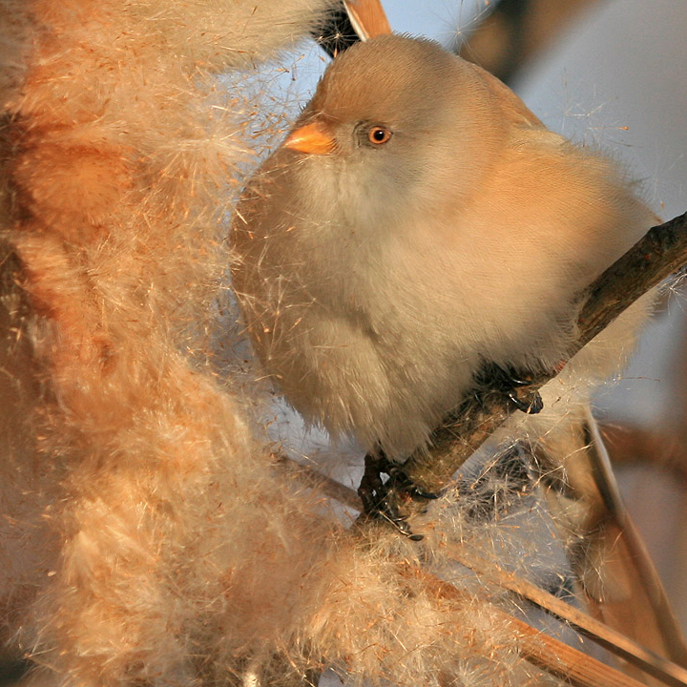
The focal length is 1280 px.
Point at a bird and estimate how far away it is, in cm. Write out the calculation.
Location: (445, 287)
Opposite edges: (325, 72), (683, 664)
Apparent span = √((683 − 325)² + (664 − 72)²) = 692 px
Physical span ≈ 11.5 cm
Distance = focal length × physical span ÷ apparent span = 1280 × 11.5 ÷ 692 = 21.3 cm
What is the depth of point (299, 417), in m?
0.230
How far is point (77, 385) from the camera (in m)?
0.165
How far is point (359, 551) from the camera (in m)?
0.206
